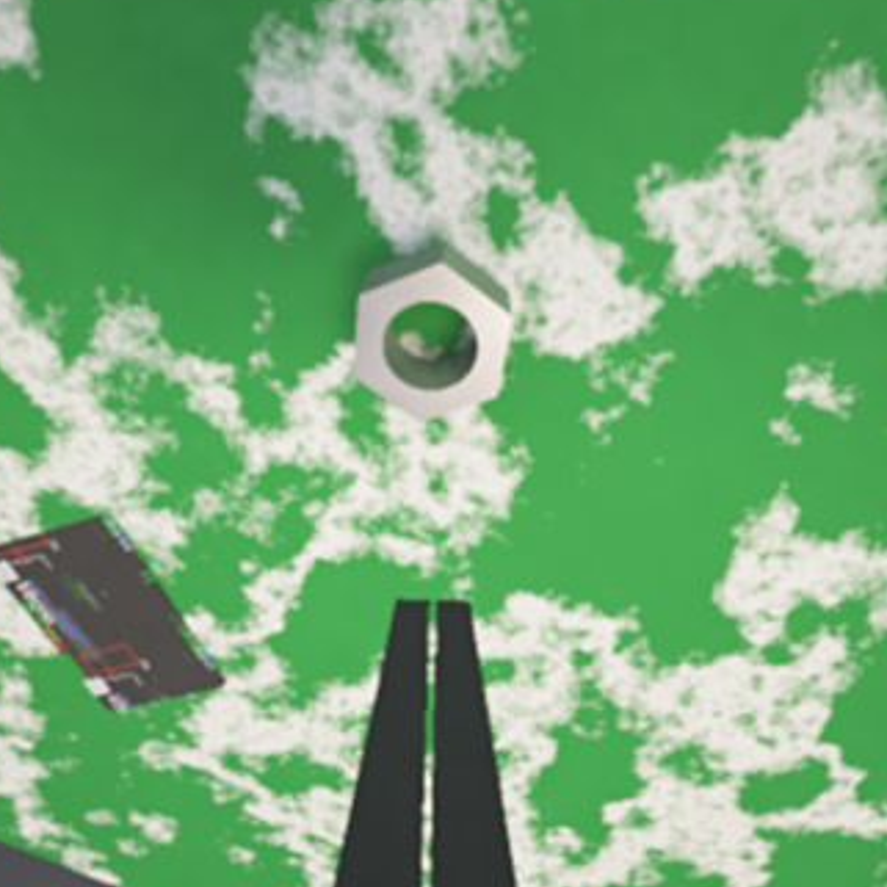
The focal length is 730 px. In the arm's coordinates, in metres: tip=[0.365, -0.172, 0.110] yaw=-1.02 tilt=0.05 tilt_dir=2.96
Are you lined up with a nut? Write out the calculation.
Nut: pixel (421, 374)
Where the gripper would land: (454, 322)
Gap right in the image ≈ -0.009 m
Gap up in the image ≈ -0.011 m
Image right, in the arm's axes = (cos(yaw), sin(yaw)) = (cos(-1.02), sin(-1.02)) = (0.523, -0.852)
Image up, in the arm's axes = (-sin(yaw), cos(yaw)) = (0.852, 0.523)
Move = gap right * image right + gap up * image up = -0.009 * (0.523, -0.852) + (-0.011) * (0.852, 0.523) = (-0.014, 0.002) m
Goal = tip + move = (0.365, -0.172) + (-0.014, 0.002) = (0.351, -0.170) m
Length of the move = sqrt((-0.014)^2 + 0.002^2) = 0.014 m
Lined up (within 0.02 m)? 0.014 < 0.02, so yes
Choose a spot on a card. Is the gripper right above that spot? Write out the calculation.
Card: pixel (106, 612)
Where the gripper would land: (454, 322)
Gap right in the image ≈ -0.124 m
Gap up in the image ≈ -0.115 m
Image right, in the arm's axes = (cos(yaw), sin(yaw)) = (cos(-1.02), sin(-1.02)) = (0.523, -0.852)
Image up, in the arm's axes = (-sin(yaw), cos(yaw)) = (0.852, 0.523)
Move = gap right * image right + gap up * image up = -0.124 * (0.523, -0.852) + (-0.115) * (0.852, 0.523) = (-0.163, 0.046) m
Goal = tip + move = (0.365, -0.172) + (-0.163, 0.046) = (0.202, -0.126) m
Length of the move = sqrt((-0.163)^2 + 0.046^2) = 0.169 m
Lined up (within 0.02 m)? 0.169 >= 0.02, so no
